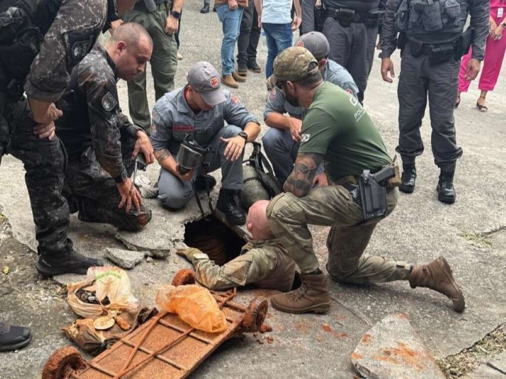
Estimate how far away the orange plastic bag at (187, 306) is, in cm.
319.7
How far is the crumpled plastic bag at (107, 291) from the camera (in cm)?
337.3
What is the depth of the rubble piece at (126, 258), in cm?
387.1
